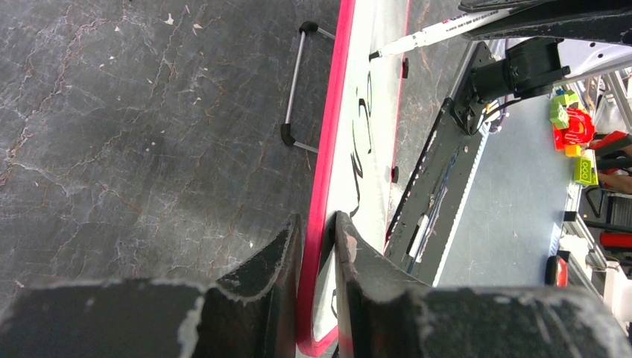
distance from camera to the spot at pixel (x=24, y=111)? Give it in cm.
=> ~23.4 cm.
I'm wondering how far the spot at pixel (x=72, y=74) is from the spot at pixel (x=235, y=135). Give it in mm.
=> ~137 mm.
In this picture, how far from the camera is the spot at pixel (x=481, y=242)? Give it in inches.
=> ~22.5 in.
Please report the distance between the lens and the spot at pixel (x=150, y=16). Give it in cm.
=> ~28.8 cm.
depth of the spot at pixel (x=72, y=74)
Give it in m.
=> ~0.252 m.
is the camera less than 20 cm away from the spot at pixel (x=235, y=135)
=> Nope.
